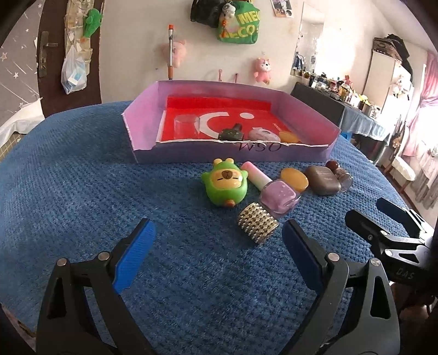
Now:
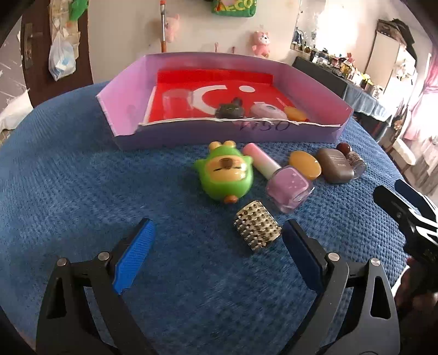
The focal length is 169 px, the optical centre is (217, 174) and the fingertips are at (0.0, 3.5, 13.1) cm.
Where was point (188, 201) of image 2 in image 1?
[195, 205]
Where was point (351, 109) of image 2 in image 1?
[338, 130]
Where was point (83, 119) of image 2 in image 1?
[100, 133]
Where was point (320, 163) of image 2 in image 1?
[308, 177]
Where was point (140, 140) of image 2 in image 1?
[156, 155]
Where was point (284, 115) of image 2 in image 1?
[277, 138]
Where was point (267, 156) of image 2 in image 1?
[261, 172]
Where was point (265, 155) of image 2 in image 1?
[259, 171]
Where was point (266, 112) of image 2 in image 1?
[262, 136]
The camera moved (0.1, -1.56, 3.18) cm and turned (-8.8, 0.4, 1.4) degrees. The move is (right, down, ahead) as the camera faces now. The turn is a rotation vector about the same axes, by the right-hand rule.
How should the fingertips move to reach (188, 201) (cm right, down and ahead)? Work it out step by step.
Same point in image 1: (195, 205)
Lens distortion: small
Without the rotation = (195, 205) rotated by (8.8, -0.4, -1.4) degrees = (195, 179)
Disparity in y = 179 − 201 = -22 px
Pixels from centre = 179 − 174 = 5 px
Depth = (focal length × move down − pixels from centre × move ahead) / disparity = (169 × (-1.56) − 5 × 3.18) / (-22) = (-263.64 − 15.9) / (-22) = -279.54 / (-22) = 12.7 cm
Right of the camera = (x − centre x) × depth / focal length = (188 − 217) × 12.7 / 169 = -2.2 cm
Down from the camera = (y − centre y) × depth / focal length = (201 − 174) × 12.7 / 169 = 2.0 cm
From the fingertips = (right, down, depth) − fingertips = (-2.2, 2.0, 12.7) − (0.0, 3.5, 13.1) = (-2.2, -1.5, -0.4) cm
Between the fingers? maybe
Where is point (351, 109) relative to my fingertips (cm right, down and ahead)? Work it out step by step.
Same point in image 1: (338, 130)
Lens distortion: too large to triangulate
Depth by eye ≈ 17.9 cm
Right of the camera ≈ 19.9 cm
Down from the camera ≈ -9.7 cm
From the fingertips = (right, down, depth) − fingertips = (19.9, -9.7, 17.9) − (0.0, 3.5, 13.1) = (19.9, -13.2, 4.8) cm
Between the fingers? no
